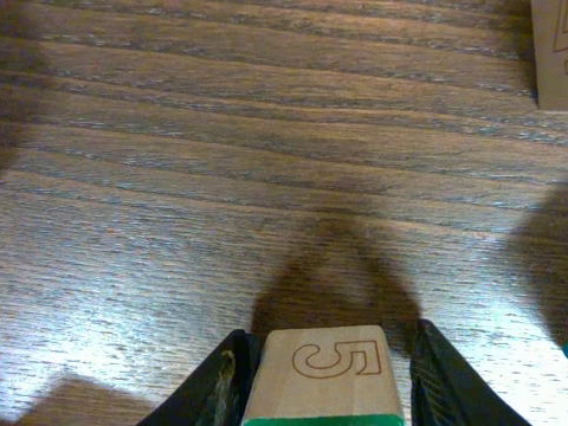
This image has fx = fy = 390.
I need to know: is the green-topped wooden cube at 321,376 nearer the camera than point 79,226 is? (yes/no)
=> yes
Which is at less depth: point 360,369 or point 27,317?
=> point 360,369
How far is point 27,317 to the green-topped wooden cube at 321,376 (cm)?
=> 8 cm
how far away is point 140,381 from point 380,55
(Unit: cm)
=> 11 cm
